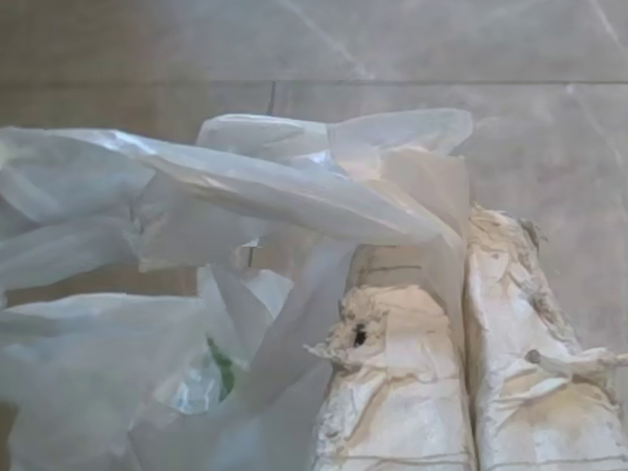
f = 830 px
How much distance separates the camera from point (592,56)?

About 0.906 metres

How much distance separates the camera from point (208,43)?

About 0.985 metres

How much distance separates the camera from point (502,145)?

About 0.860 metres

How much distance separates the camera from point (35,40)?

About 1.021 metres

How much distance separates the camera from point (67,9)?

About 1.041 metres

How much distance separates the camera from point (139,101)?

About 0.952 metres

